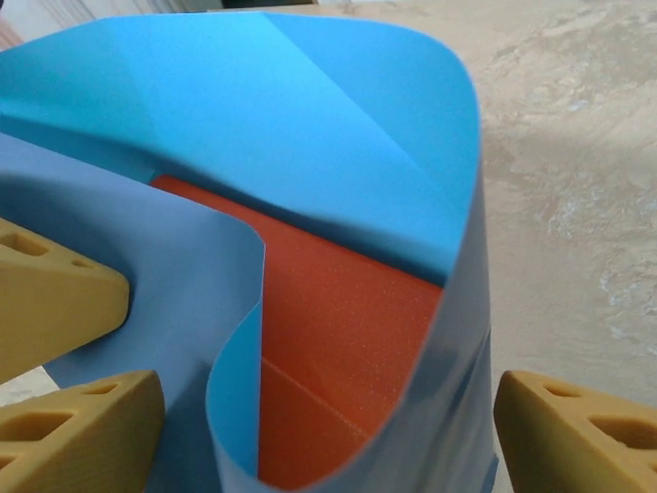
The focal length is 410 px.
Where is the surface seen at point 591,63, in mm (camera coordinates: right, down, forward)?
(213, -145, 321)

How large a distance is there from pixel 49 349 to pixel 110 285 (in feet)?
0.070

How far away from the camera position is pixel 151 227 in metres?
0.122

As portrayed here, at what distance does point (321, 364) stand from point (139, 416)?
0.041 m

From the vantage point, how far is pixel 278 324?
10.4 cm

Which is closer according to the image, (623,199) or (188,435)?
(188,435)

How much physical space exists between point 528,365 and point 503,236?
0.085 m

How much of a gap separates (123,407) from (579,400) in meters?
0.088

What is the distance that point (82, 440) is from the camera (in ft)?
0.218

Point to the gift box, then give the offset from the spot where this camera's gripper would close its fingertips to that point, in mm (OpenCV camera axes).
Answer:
(339, 318), offset (3, -15, 7)

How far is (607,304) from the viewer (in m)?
0.218

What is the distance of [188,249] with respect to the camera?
120 millimetres

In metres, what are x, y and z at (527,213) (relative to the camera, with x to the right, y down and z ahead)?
(0.133, -0.020, 0.267)

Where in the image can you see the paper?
[308,114]

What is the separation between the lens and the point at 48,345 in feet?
0.338

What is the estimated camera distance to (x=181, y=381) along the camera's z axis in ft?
0.344

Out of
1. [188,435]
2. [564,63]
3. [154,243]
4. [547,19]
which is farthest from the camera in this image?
[547,19]

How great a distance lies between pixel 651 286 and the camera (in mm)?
216

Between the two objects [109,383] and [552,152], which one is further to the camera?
[552,152]
